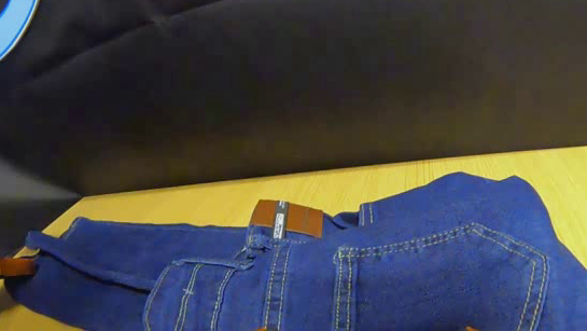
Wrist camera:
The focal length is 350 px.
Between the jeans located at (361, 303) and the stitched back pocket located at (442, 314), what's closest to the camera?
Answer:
The stitched back pocket.
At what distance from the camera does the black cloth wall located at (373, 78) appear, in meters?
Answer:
About 0.334 meters.
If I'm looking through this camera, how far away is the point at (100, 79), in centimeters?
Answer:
About 41.2 centimeters.
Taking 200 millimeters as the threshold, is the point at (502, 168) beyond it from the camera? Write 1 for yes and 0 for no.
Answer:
1
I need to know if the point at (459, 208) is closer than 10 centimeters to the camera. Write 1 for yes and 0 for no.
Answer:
0
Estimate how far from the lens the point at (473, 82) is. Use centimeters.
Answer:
About 30.7 centimeters.
